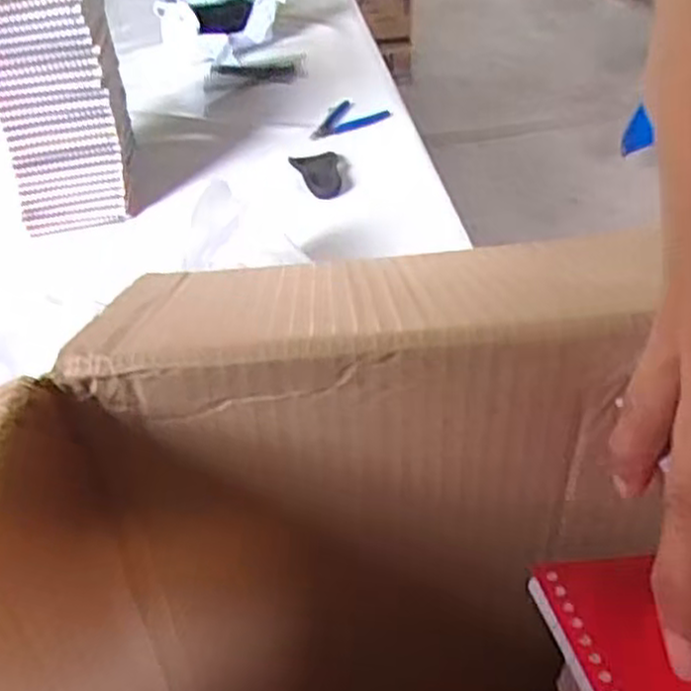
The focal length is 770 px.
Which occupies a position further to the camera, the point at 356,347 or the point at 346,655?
the point at 346,655

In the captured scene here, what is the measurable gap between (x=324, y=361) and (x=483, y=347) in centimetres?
5.0

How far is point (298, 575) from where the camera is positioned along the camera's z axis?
0.33 metres

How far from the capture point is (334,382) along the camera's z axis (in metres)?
0.25

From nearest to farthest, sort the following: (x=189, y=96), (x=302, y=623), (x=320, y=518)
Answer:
(x=320, y=518) → (x=302, y=623) → (x=189, y=96)

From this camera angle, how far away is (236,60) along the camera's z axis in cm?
130.8

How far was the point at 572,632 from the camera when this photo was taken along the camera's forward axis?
0.838 ft

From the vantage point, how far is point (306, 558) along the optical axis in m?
0.32

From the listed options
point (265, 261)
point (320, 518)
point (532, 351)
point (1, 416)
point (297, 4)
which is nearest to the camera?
point (1, 416)

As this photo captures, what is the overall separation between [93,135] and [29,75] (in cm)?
9.0

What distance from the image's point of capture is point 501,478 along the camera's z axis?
28.6 cm

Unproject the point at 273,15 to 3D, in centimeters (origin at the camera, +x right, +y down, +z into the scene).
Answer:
(-13.1, -58.4, 135.7)

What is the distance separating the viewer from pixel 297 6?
58.71 inches

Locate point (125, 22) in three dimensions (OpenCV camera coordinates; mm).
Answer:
(-472, -688, 1604)

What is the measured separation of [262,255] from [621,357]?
0.52 m

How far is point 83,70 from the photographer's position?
2.602ft

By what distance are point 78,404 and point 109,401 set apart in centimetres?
1.0

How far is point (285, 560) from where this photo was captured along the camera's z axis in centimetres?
31.9

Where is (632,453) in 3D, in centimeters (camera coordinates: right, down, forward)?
(8.1, 3.1, 22.9)

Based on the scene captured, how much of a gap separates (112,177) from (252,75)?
1.596 feet

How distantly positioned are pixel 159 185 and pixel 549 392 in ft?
2.98

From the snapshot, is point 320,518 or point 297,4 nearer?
point 320,518

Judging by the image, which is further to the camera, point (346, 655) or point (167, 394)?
point (346, 655)
